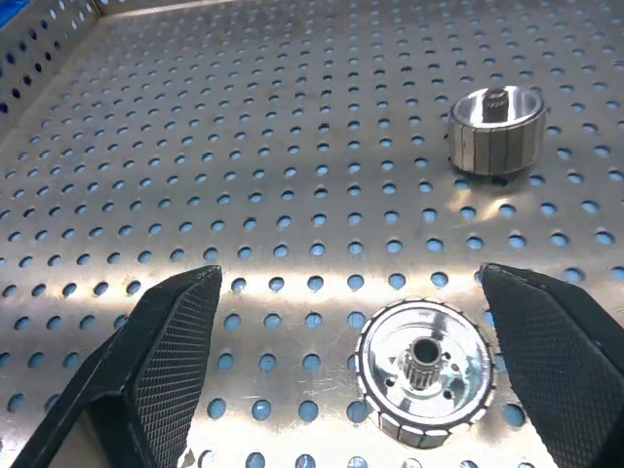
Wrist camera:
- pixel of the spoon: Can't see any spoon.
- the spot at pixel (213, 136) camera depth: 0.22 metres.
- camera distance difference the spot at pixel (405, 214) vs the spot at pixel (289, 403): 0.04 metres.
